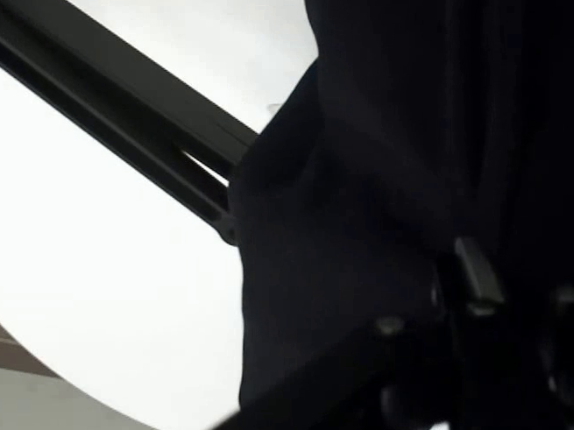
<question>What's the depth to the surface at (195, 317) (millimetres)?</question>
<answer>837 mm.</answer>
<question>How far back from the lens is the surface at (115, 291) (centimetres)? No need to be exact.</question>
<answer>83 cm.</answer>
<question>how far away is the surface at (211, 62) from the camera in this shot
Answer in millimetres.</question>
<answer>652 mm.</answer>
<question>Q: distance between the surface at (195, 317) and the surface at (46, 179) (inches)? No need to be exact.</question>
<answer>9 in.</answer>
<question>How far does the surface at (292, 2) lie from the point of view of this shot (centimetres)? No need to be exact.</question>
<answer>61 cm.</answer>
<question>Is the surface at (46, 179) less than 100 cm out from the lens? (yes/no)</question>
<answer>Yes.</answer>
